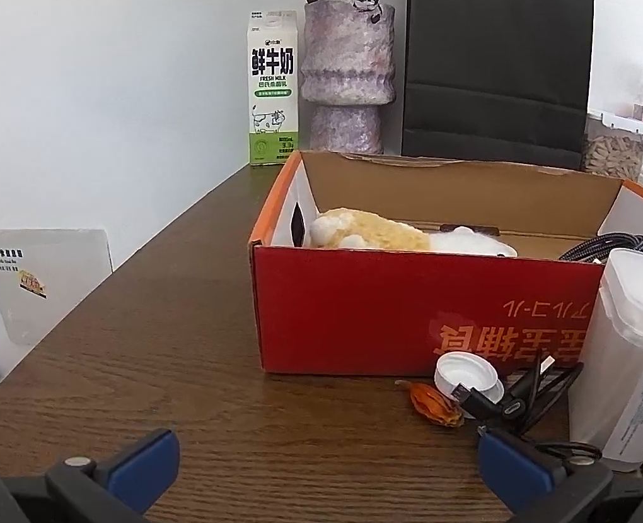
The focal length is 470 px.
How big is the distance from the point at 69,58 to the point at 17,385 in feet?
2.584

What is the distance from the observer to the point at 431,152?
0.630 meters

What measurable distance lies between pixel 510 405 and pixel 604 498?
4.21 inches

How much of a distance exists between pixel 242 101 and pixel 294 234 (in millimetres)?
542

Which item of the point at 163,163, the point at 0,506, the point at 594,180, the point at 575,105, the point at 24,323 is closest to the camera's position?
the point at 0,506

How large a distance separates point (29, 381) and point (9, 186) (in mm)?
902

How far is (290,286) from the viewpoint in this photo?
0.214 metres

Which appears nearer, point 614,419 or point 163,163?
point 614,419

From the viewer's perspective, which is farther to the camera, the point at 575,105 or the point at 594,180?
the point at 575,105

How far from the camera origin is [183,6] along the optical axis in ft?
2.318

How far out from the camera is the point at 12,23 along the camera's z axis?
747 mm

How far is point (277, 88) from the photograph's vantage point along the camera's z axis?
0.651 meters

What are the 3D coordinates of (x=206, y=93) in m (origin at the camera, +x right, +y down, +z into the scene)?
(-0.198, -0.294, 0.767)

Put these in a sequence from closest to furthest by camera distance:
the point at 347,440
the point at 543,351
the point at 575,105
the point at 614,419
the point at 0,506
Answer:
the point at 0,506
the point at 614,419
the point at 347,440
the point at 543,351
the point at 575,105

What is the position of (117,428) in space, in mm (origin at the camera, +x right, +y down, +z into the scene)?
(-100, 78, 203)

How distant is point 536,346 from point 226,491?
166 millimetres

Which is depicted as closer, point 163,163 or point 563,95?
point 563,95

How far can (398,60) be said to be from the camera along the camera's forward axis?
2.126ft

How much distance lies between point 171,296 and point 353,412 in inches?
6.69

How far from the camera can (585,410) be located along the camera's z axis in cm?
17.9

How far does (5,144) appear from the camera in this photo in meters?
0.863

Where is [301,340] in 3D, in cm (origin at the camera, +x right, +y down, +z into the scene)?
(-1.0, 3.8, 22.8)

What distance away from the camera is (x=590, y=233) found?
43.1 cm
